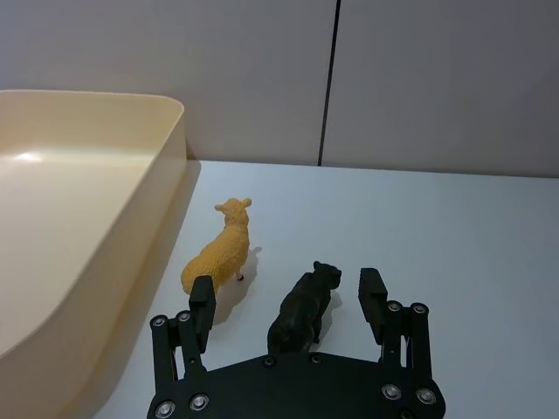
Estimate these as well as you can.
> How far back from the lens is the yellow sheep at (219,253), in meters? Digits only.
0.24
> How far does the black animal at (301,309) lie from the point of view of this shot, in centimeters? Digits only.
22
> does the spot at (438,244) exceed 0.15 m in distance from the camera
yes
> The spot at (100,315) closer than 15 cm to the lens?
no
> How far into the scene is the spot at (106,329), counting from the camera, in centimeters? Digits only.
23
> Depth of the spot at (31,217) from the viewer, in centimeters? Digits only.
34
